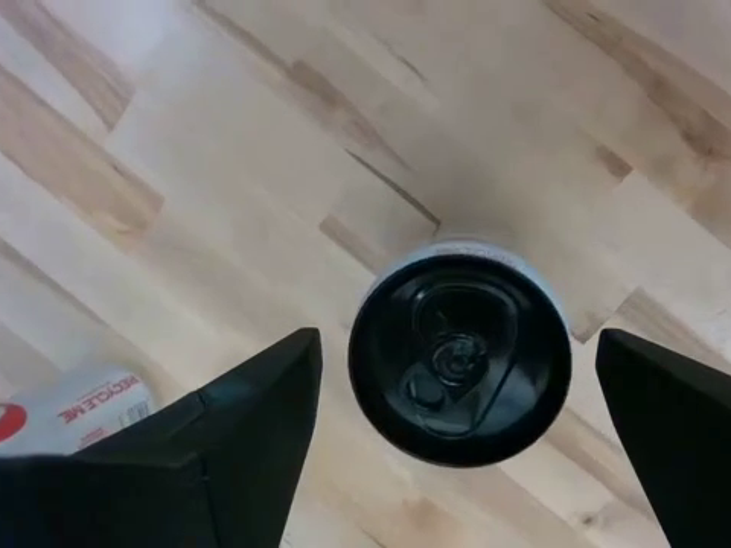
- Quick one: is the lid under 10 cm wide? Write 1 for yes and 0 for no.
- 1
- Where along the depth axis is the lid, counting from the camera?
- 12.1 cm.
